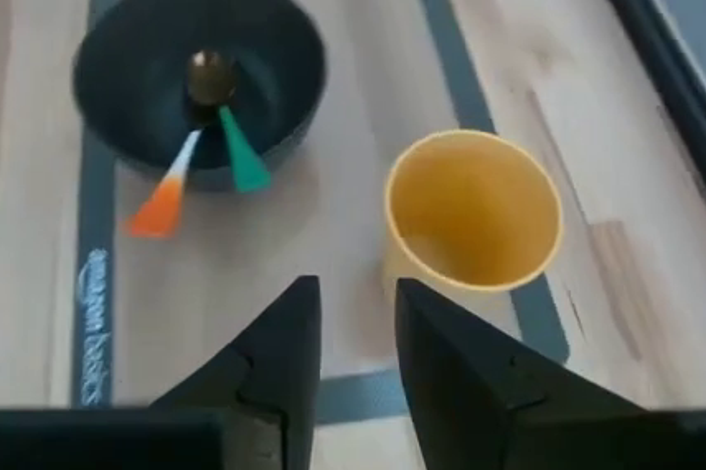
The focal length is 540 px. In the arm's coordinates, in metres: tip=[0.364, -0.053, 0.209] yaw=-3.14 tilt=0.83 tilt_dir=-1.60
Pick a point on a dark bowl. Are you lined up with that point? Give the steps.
Dark bowl: at (198, 12)
Where the gripper would land if it went straight down: (316, 415)
Offset right in the picture ≈ -0.081 m
Offset up in the picture ≈ 0.243 m
Picture right, in the arm's axes = (cos(yaw), sin(yaw)) = (cos(-3.14), sin(-3.14)) = (-1.000, -0.002)
Picture up, in the arm's axes = (-sin(yaw), cos(yaw)) = (0.002, -1.000)
Move = offset right × picture right + offset up × picture up = -0.081 × (-1.000, -0.002) + 0.243 × (0.002, -1.000) = (0.081, -0.243) m
Goal = tip + move = (0.364, -0.053) + (0.081, -0.243) = (0.445, -0.296) m
Length of the move = √(0.081² + (-0.243)²) = 0.256 m
Lined up (within 0.02 m)? 0.256 ≥ 0.02, so no
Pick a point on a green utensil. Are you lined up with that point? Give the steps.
Green utensil: at (246, 164)
Where the gripper would land if it went straight down: (316, 415)
Offset right in the picture ≈ -0.039 m
Offset up in the picture ≈ 0.110 m
Picture right, in the arm's axes = (cos(yaw), sin(yaw)) = (cos(-3.14), sin(-3.14)) = (-1.000, -0.002)
Picture up, in the arm's axes = (-sin(yaw), cos(yaw)) = (0.002, -1.000)
Move = offset right × picture right + offset up × picture up = -0.039 × (-1.000, -0.002) + 0.110 × (0.002, -1.000) = (0.039, -0.110) m
Goal = tip + move = (0.364, -0.053) + (0.039, -0.110) = (0.403, -0.163) m
Length of the move = √(0.039² + (-0.110)²) = 0.117 m
Lined up (within 0.02 m)? 0.117 ≥ 0.02, so no
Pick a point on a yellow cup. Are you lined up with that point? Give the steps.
Yellow cup: at (469, 193)
Where the gripper would land if it went straight down: (316, 415)
Offset right in the picture ≈ 0.080 m
Offset up in the picture ≈ 0.107 m
Picture right, in the arm's axes = (cos(yaw), sin(yaw)) = (cos(-3.14), sin(-3.14)) = (-1.000, -0.002)
Picture up, in the arm's axes = (-sin(yaw), cos(yaw)) = (0.002, -1.000)
Move = offset right × picture right + offset up × picture up = 0.080 × (-1.000, -0.002) + 0.107 × (0.002, -1.000) = (-0.080, -0.107) m
Goal = tip + move = (0.364, -0.053) + (-0.080, -0.107) = (0.284, -0.160) m
Length of the move = √((-0.080)² + (-0.107)²) = 0.134 m
Lined up (within 0.02 m)? 0.134 ≥ 0.02, so no
